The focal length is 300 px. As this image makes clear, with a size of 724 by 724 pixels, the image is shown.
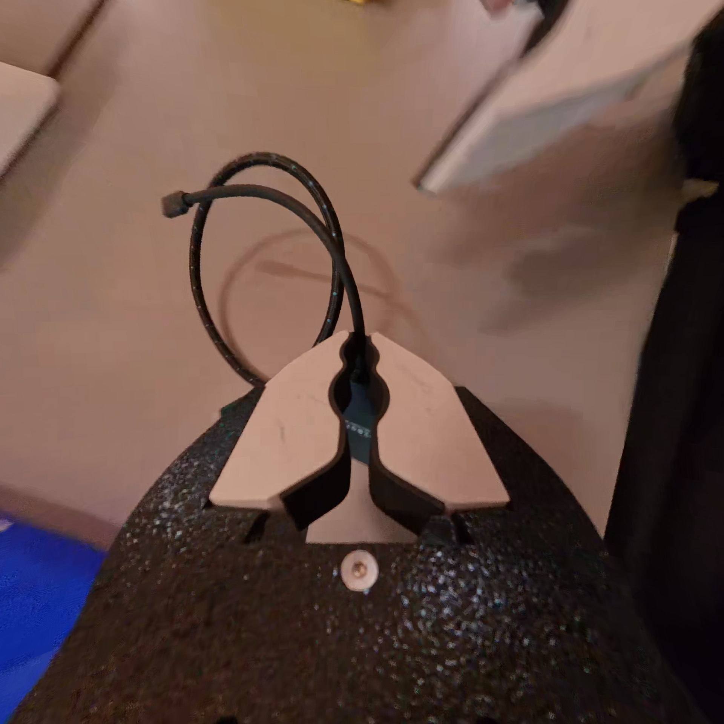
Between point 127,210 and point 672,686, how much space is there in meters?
0.38

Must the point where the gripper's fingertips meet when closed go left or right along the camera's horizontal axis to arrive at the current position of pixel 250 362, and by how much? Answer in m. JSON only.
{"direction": "left", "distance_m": 0.082}

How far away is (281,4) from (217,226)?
25.1 cm

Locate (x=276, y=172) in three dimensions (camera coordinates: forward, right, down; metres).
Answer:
(0.261, -0.074, -0.163)

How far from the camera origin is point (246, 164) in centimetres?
16.8

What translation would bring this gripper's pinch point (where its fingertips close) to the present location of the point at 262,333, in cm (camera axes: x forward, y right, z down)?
(8.7, -7.5, -1.1)

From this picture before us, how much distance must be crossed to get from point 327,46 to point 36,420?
1.339 feet

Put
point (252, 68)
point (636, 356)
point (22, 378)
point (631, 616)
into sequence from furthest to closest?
point (252, 68)
point (22, 378)
point (636, 356)
point (631, 616)

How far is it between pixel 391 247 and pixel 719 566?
253 millimetres

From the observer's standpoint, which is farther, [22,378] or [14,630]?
[22,378]

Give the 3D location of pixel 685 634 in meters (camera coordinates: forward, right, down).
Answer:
(0.153, 0.163, 0.138)

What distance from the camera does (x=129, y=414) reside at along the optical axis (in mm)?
228

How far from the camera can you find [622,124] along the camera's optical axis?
0.23 meters

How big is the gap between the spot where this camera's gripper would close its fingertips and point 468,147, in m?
0.09

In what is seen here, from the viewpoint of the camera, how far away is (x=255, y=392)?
92mm

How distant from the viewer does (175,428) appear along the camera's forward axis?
0.22m

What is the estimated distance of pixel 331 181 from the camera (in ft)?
0.83

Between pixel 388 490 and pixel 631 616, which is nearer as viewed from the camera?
pixel 631 616

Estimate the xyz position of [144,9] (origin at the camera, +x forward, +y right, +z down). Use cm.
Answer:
(32.5, -23.2, -37.7)

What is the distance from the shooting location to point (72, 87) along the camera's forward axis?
31.2 centimetres

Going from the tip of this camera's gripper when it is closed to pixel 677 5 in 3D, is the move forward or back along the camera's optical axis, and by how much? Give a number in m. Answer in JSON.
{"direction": "back", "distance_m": 0.087}

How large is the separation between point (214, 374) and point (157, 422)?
54mm

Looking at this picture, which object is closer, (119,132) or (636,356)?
(636,356)

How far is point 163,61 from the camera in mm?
305

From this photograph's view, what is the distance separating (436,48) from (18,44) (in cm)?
45.7

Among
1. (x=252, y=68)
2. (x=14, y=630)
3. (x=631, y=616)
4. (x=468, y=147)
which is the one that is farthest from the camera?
(x=252, y=68)

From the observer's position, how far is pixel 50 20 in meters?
0.34
